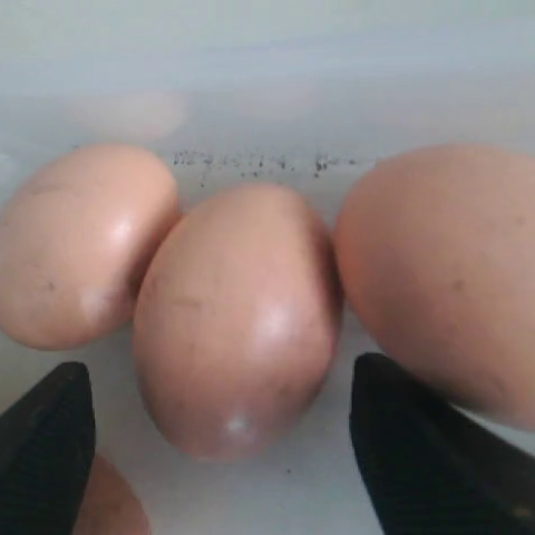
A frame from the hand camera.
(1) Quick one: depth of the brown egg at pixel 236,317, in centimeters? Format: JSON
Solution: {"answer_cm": 9.7}
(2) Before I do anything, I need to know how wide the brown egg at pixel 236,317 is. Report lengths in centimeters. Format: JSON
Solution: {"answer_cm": 4.0}
